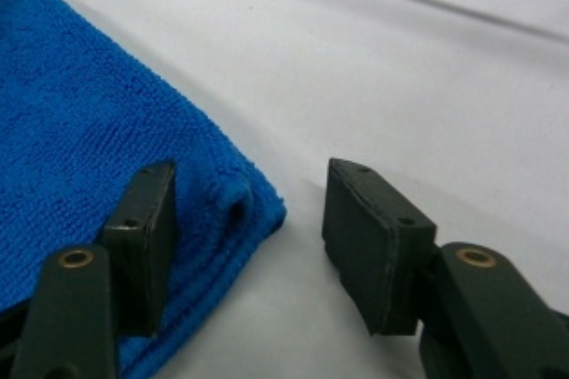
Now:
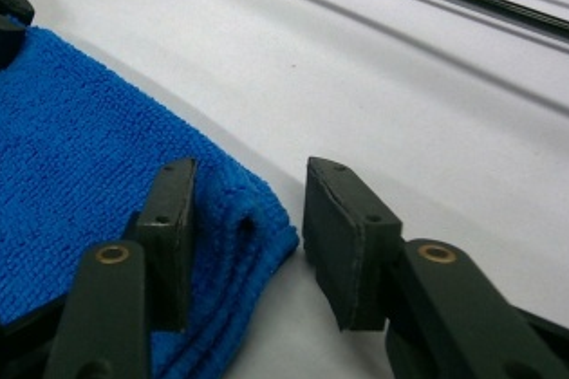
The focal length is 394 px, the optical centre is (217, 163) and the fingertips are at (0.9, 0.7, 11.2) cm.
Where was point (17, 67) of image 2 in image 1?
[23, 28]
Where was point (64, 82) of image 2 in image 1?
[68, 47]
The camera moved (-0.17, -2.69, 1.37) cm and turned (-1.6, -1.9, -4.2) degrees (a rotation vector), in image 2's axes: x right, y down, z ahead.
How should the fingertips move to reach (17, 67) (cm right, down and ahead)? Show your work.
Same point in image 1: (23, 28)
Lens distortion: small
With the camera's turn undone = (23, 28) rotated by (1.6, 1.9, 4.2) degrees = (48, 4)
Parallax in y = 4 − 67 = -63 px
Pixels from centre = 4 − 163 = -159 px
Depth = (focal length × move down − pixels from centre × move ahead) / parallax = (394 × (-2.69) − (-159) × 1.37) / (-63) = (-1059.86 − (-217.83)) / (-63) = -842.03 / (-63) = 13.4 cm
Right of the camera = (x − centre x) × depth / focal length = (17 − 217) × 13.4 / 394 = -6.8 cm
Down from the camera = (y − centre y) × depth / focal length = (67 − 163) × 13.4 / 394 = -3.3 cm
From the fingertips = (right, down, depth) − fingertips = (-6.8, -3.3, 13.4) − (0.9, 0.7, 11.2) = (-7.7, -4.0, 2.2) cm
Between the fingers? no
